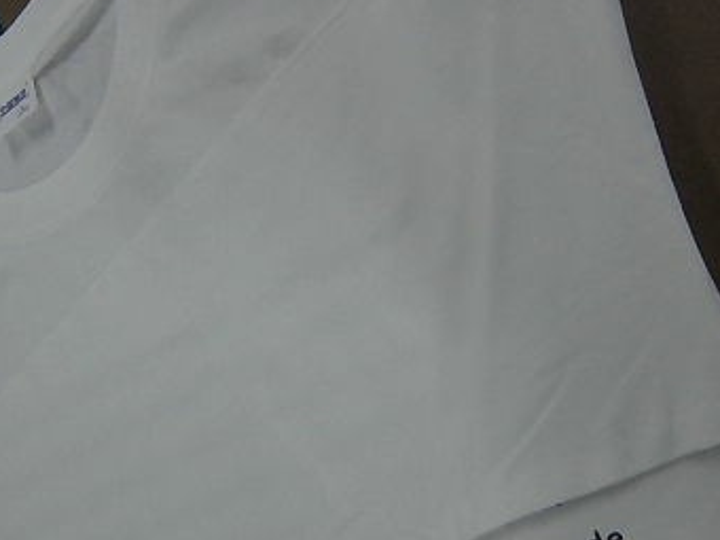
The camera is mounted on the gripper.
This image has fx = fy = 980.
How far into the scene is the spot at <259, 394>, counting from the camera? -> Approximately 414 millimetres
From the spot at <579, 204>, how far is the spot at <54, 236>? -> Approximately 246 millimetres
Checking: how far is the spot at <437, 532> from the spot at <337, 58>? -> Approximately 191 millimetres
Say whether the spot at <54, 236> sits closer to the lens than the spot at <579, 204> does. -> No
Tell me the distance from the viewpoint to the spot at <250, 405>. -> Approximately 416 millimetres
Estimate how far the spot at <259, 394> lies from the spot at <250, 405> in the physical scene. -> Approximately 6 millimetres
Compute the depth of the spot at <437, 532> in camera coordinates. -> Approximately 382 millimetres
